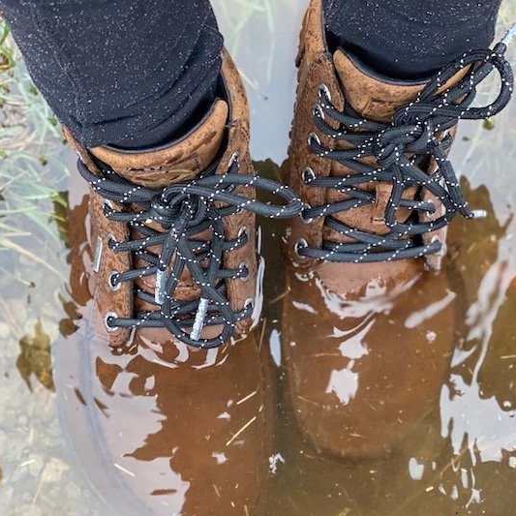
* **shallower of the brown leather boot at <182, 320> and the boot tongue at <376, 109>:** The boot tongue.
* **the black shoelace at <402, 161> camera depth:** 51.1 cm.
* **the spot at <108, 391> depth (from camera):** 58.3 cm.
